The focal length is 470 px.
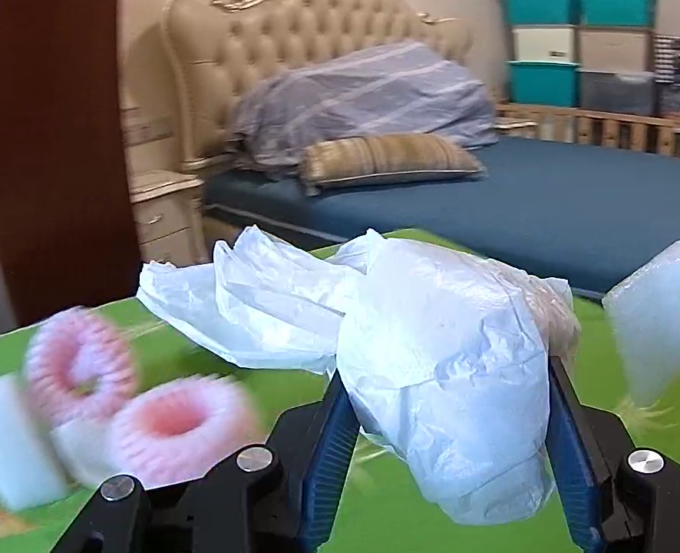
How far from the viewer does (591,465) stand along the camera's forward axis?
2.80 inches

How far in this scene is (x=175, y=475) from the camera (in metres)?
0.19

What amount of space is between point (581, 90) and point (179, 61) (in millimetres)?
2681

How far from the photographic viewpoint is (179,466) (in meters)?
0.19

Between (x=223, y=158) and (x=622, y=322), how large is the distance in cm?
196.9

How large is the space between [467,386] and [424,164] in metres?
1.39

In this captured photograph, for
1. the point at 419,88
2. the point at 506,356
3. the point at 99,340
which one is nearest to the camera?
the point at 506,356

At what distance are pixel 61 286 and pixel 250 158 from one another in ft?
3.96

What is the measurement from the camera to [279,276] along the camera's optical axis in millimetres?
121

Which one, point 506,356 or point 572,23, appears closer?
point 506,356

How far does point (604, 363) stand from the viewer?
318 mm

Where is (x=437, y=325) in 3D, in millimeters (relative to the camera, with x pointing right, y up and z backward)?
(21, -11, -102)

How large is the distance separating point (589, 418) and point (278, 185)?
1.60 meters

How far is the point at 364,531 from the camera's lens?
22.1 cm

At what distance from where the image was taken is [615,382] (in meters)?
0.29

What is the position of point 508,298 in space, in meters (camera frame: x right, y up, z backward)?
(0.038, -0.005, -0.104)

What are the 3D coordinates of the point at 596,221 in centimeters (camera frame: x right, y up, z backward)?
(60.9, 13.1, -101.2)

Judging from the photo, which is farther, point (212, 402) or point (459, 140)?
point (459, 140)

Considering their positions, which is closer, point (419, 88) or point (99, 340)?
point (99, 340)

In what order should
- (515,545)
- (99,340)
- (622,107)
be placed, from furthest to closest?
(622,107), (99,340), (515,545)

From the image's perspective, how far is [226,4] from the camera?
1848 mm

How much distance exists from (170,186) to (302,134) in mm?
521

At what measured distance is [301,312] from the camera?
0.373 feet
